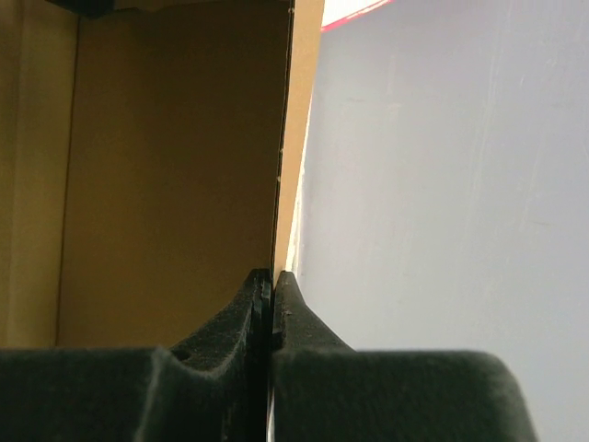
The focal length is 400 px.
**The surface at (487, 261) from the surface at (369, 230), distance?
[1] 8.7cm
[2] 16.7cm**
[2]

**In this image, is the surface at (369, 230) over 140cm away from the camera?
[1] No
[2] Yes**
[1]

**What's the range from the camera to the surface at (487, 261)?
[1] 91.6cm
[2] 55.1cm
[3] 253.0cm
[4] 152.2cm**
[2]

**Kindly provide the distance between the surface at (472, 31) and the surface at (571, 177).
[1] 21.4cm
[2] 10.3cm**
[1]

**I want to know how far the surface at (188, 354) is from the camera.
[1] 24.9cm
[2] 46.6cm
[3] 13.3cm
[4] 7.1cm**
[4]

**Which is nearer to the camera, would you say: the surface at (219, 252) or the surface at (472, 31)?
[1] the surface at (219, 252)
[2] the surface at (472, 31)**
[1]

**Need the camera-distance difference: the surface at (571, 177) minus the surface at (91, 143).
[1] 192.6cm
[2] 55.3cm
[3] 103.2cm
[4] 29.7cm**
[4]

